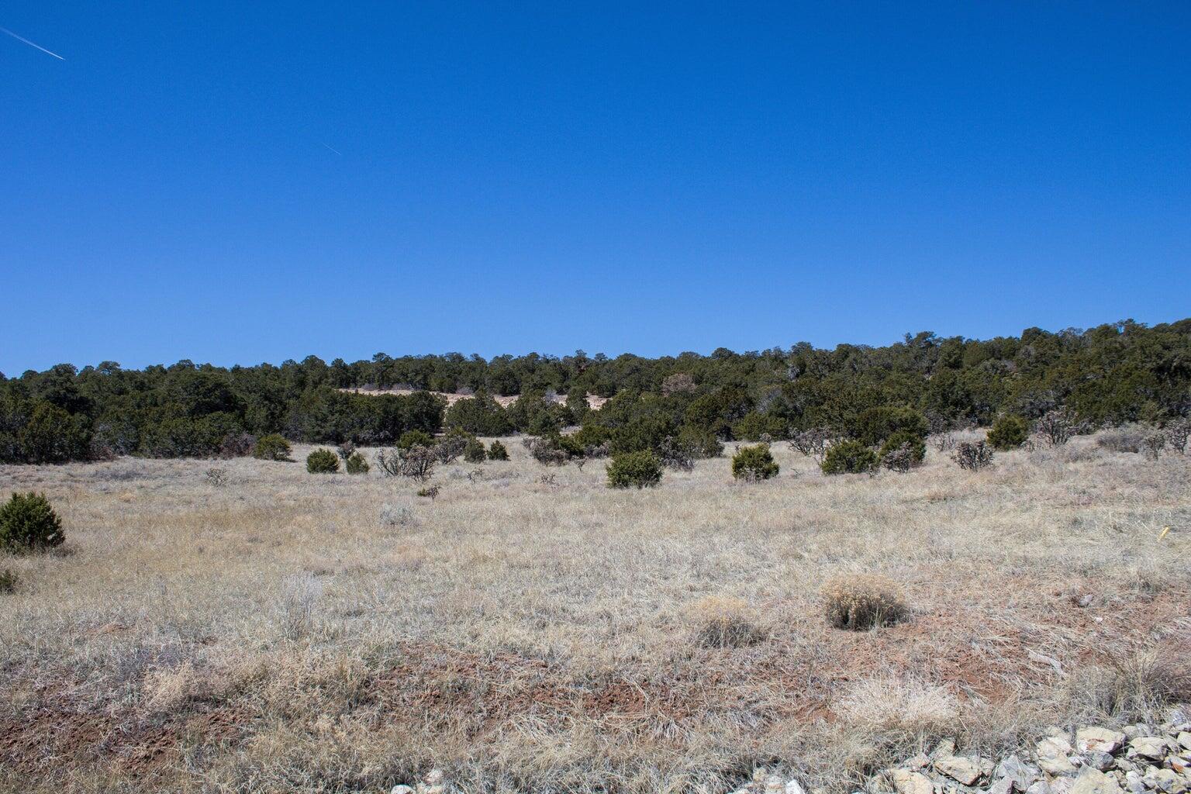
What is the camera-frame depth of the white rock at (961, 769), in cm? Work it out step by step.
Opposite edges: (934, 767), (983, 771)
True size across the view ≈ 29.1 cm
Size in the image = √((983 − 934)² + (771 − 767)²) = 49 px
Focal length ≈ 660 px
Distance from the camera = focal length × true size ÷ size in the image = 660 × 29.1 ÷ 49 = 392.0 cm
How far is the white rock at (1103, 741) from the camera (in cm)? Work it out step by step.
Opposite edges: (1075, 738), (1124, 740)
True size across the view ≈ 29.7 cm
Size in the image = √((1124 − 1075)² + (740 − 738)²) = 49 px
Distance from the camera = focal length × true size ÷ size in the image = 660 × 29.7 ÷ 49 = 400.0 cm
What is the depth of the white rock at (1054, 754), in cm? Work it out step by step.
Opposite edges: (1036, 750), (1072, 750)
True size across the view ≈ 21.5 cm
Size in the image = 1072 − 1036 = 36 px
Distance from the camera = focal length × true size ÷ size in the image = 660 × 21.5 ÷ 36 = 394.2 cm
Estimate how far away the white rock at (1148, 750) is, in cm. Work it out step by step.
Opposite edges: (1129, 742), (1168, 751)
True size across the view ≈ 23.5 cm
Size in the image = √((1168 − 1129)² + (751 − 742)²) = 40 px
Distance from the camera = focal length × true size ÷ size in the image = 660 × 23.5 ÷ 40 = 387.8 cm
